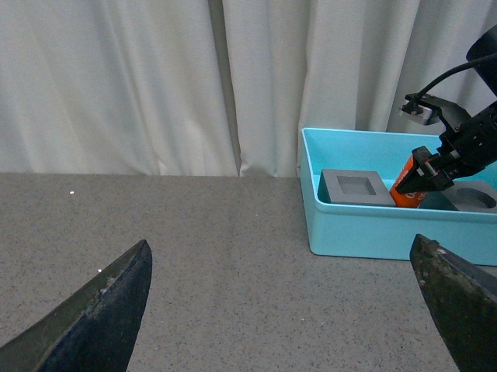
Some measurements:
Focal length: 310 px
To line up with the box at pixel (388, 228), the gripper must shift right.
Measured along the approach axis, the fingertips are short of the box at pixel (388, 228) by 25.2 cm.
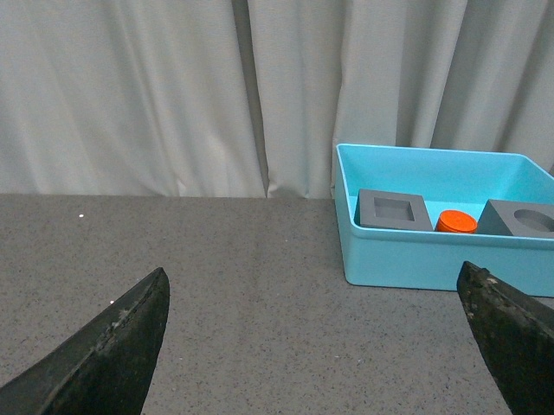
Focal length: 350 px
To line up with the box at pixel (433, 254), the gripper must shift right.
Measured along the approach axis, the fingertips are short of the box at pixel (433, 254) by 25.2 cm.
